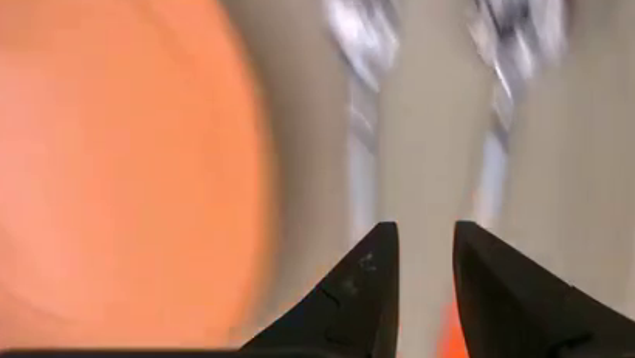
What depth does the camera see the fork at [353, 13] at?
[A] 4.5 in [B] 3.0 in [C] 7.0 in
C
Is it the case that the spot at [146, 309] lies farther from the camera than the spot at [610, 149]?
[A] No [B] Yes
B
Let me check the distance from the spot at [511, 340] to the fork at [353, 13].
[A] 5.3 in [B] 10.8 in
A
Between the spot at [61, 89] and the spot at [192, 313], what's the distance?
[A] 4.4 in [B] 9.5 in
A
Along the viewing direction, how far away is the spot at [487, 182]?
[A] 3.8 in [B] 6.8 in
B
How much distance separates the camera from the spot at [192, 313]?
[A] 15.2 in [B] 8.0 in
B
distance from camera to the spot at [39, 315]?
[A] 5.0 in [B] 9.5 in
B
